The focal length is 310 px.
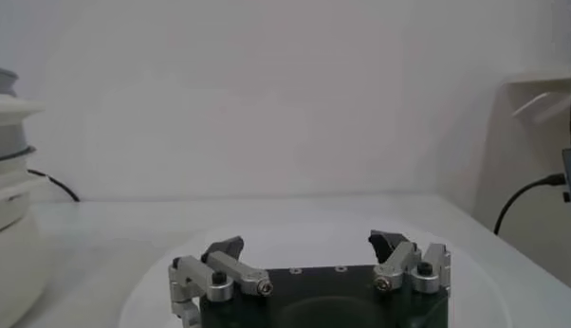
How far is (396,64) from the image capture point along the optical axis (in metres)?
0.55

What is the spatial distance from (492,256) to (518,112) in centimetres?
31.8

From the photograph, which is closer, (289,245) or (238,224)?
(289,245)

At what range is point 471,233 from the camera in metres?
0.42

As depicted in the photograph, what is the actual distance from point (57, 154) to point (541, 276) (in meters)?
0.80

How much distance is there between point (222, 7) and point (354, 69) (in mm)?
251

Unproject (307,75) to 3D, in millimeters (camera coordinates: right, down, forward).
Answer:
(40, -158, 559)

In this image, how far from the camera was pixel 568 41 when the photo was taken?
0.52m

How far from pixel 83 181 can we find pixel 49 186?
7.5 cm

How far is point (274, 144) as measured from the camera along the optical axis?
596 mm

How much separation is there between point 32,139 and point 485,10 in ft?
2.85

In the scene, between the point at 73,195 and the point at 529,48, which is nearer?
the point at 529,48

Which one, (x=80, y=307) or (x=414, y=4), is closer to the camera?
(x=80, y=307)

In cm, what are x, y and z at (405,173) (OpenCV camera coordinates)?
(23.2, 1.8, 59.9)

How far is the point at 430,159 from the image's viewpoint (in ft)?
1.94

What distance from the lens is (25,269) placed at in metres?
0.28

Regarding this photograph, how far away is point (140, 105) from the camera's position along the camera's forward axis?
1.932 ft

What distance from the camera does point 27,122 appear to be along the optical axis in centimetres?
61.3

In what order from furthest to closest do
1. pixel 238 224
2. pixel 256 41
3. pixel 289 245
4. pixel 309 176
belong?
pixel 309 176 > pixel 256 41 > pixel 238 224 > pixel 289 245

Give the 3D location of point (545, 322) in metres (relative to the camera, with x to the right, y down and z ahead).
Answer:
(0.216, 0.132, 0.251)

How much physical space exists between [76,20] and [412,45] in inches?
23.21

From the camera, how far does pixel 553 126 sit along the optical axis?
49.6 cm

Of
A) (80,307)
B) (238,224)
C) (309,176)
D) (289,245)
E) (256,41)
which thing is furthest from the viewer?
(309,176)
